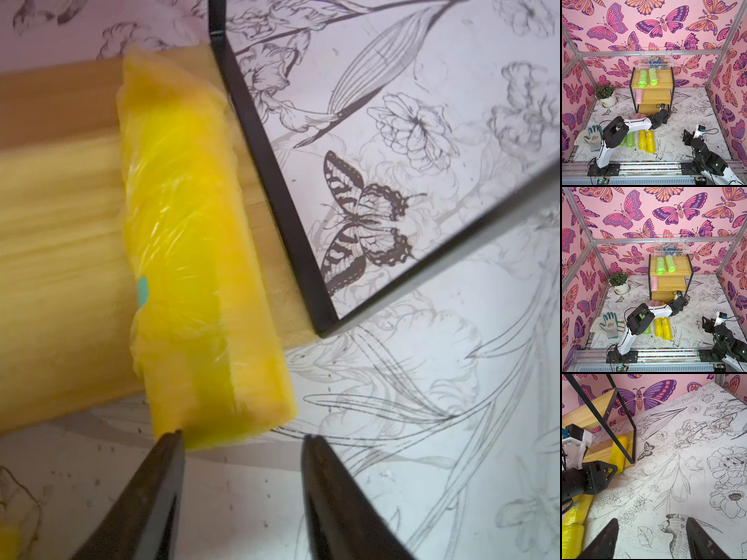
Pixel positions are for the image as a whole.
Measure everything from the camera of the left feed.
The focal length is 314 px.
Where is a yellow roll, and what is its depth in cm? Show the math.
Position in the image: (195, 271)
Opposite edges: (128, 260), (251, 232)
Apparent size = √((251 − 128)² + (260 − 232)²) = 126 px
True size ≈ 4.7 cm
Depth = focal length × true size ÷ apparent size = 314 × 4.7 ÷ 126 = 11.7 cm
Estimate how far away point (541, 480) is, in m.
0.141
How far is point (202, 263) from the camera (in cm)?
11.0
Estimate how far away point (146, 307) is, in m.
0.110
